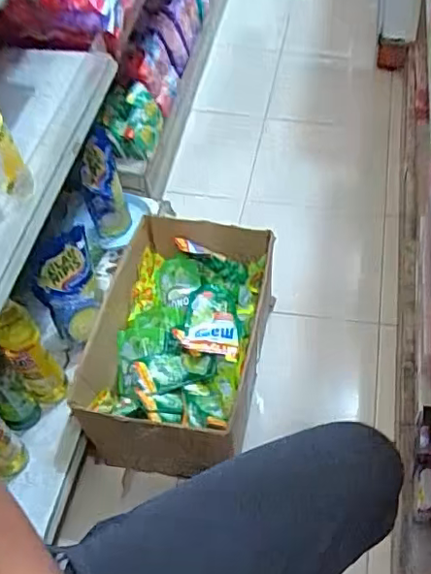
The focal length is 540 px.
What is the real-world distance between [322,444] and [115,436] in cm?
57.4

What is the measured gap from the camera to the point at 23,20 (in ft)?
4.107

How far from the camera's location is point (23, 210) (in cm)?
95.7

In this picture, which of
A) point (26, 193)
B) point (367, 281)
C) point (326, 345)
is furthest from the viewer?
point (367, 281)

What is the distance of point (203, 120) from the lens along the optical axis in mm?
1988

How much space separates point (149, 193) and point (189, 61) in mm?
484

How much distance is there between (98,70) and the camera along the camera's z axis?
1.199 meters

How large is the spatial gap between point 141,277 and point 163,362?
0.224 meters

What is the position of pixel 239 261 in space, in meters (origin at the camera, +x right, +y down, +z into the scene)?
(0.062, -0.041, 1.277)

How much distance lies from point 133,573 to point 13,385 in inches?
24.92

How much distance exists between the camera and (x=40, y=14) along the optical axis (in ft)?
4.140

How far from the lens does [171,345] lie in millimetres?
1120

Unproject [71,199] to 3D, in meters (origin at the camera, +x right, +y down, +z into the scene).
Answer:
(-0.297, -0.161, 1.335)

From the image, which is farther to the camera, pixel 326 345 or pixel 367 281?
pixel 367 281

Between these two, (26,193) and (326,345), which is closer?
(26,193)

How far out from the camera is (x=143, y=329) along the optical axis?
3.773 feet

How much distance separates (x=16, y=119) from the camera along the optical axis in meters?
1.214

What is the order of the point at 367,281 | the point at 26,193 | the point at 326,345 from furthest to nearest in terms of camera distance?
the point at 367,281, the point at 326,345, the point at 26,193

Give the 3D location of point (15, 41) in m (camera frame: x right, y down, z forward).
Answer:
(-0.350, -0.419, 1.234)

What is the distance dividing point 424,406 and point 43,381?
71.7 centimetres

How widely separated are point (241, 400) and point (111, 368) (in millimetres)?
417

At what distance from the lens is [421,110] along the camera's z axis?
171.6 cm
